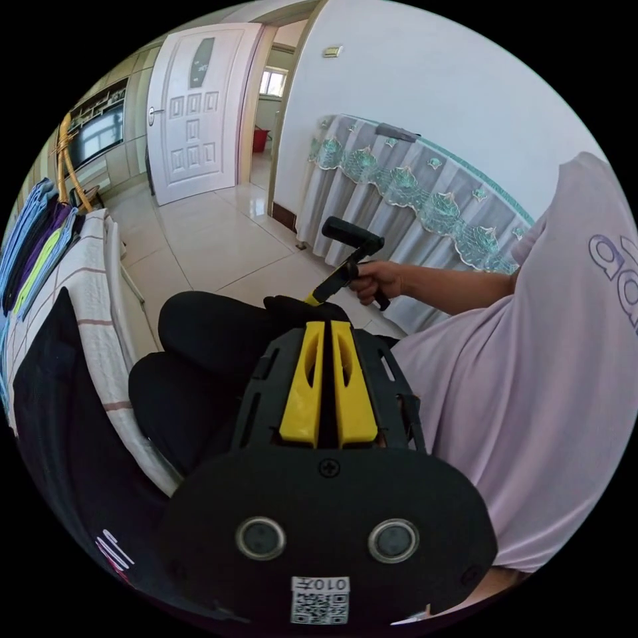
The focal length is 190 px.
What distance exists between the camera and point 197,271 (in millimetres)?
1123

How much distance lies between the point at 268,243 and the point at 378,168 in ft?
3.308

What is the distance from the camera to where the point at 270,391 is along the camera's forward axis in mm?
78

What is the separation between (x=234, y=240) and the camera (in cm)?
134.6

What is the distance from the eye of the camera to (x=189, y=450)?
0.738ft

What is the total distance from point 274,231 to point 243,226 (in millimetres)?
295

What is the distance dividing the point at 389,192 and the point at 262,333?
88.6cm

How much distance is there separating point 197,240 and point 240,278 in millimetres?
639

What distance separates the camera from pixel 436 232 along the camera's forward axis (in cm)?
73.1

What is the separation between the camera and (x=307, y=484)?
1.67 inches

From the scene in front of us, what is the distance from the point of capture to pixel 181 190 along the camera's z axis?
4.913 ft

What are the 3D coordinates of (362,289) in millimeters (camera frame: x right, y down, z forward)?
(88, -77, 379)

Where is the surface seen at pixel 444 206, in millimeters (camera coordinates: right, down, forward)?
(569, -548, 636)

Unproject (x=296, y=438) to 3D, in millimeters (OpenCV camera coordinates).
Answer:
(-9, 42, 62)

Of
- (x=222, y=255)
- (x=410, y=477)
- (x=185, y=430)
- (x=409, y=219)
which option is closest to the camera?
(x=410, y=477)

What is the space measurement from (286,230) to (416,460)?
5.835ft

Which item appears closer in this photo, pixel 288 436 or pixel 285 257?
pixel 288 436

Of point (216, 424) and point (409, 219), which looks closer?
point (216, 424)

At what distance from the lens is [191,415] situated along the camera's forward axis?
258 millimetres

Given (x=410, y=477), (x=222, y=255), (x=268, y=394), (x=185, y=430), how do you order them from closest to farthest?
(x=410, y=477) → (x=268, y=394) → (x=185, y=430) → (x=222, y=255)

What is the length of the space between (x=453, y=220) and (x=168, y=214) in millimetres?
2472

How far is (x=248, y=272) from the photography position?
1.221m

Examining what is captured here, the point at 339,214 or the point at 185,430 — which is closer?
the point at 185,430
